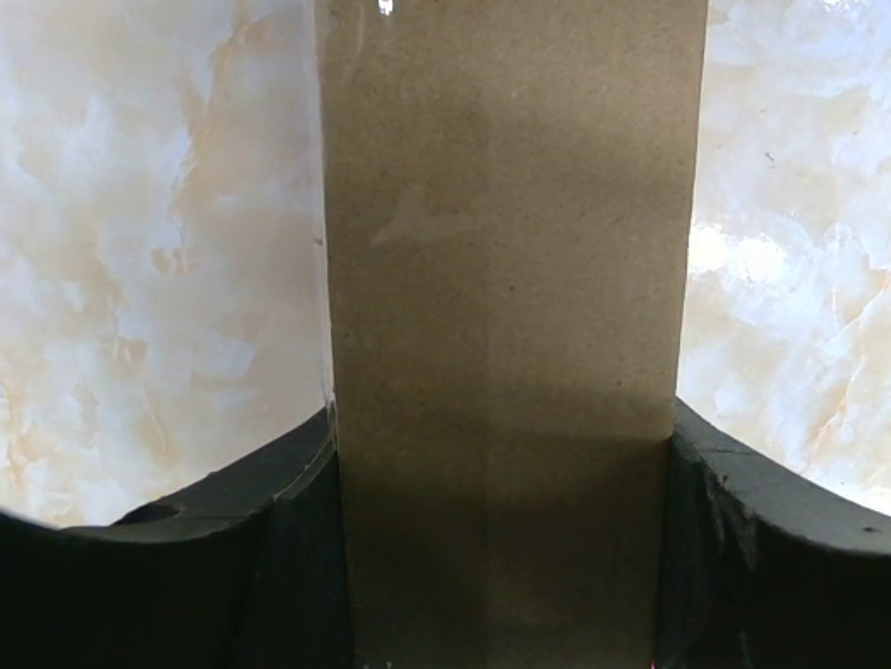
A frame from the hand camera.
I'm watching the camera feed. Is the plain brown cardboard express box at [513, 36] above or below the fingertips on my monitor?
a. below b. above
b
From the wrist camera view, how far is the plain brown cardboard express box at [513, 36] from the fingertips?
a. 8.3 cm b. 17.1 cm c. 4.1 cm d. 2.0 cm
a
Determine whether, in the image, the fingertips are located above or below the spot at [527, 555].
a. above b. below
a
